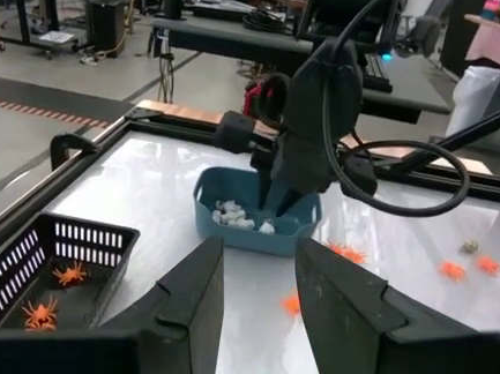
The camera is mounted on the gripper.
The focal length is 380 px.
Input: Sideways direction to move the gripper away from the orange spider @ (x=74, y=275)?
Output: Right.
Input: Which direction in the image, down or up, should the orange spider @ (x=74, y=275) be moved toward the blue bin @ (x=225, y=184)?
Output: Up.
Input: In the wrist camera image, does the orange spider @ (x=74, y=275) need to be moved right or left to be at the blue bin @ (x=225, y=184)?
Output: Right.
